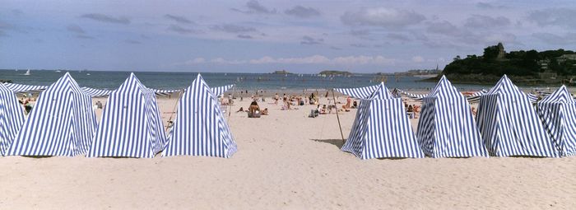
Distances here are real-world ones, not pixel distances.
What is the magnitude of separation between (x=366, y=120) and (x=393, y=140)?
82 cm

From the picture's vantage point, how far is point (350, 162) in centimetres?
1141

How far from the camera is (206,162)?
1105 centimetres

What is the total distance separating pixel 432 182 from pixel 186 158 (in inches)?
221

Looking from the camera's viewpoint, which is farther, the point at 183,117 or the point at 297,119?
the point at 297,119

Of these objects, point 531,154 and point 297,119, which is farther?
point 297,119

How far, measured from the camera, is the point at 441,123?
11977 mm

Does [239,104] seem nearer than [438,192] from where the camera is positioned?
No

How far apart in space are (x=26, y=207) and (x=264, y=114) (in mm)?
16383

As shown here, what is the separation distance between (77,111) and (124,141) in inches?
58.6

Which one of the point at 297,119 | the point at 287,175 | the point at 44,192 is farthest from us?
the point at 297,119

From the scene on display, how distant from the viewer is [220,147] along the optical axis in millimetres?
11727

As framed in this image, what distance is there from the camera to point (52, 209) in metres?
7.42

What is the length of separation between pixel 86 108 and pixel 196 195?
5.76m

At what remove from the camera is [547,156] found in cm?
1212

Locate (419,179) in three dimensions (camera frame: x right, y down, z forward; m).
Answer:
(2.67, 1.51, 9.76)

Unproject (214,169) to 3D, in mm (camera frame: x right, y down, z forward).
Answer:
(-1607, 1400, 10453)

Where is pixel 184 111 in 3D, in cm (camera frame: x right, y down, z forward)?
(-252, 16, 1171)

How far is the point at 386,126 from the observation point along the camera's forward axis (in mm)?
11781

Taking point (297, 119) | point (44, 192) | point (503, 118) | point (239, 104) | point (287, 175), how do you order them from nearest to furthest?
point (44, 192) < point (287, 175) < point (503, 118) < point (297, 119) < point (239, 104)

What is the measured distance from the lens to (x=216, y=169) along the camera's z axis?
1047cm

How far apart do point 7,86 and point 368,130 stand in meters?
10.2

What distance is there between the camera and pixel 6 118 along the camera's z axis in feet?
39.7
